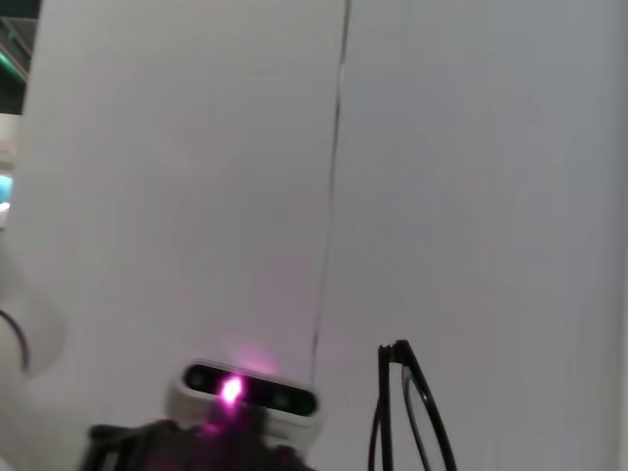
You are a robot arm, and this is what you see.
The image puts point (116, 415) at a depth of 71.7 cm.
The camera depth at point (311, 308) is 74.9 cm.
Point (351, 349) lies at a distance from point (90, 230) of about 35.5 cm.
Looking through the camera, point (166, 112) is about 76.1 cm away.
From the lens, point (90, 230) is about 73.4 cm away.
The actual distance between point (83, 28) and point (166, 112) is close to 15.1 cm.
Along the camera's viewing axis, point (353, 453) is 73.7 cm out.
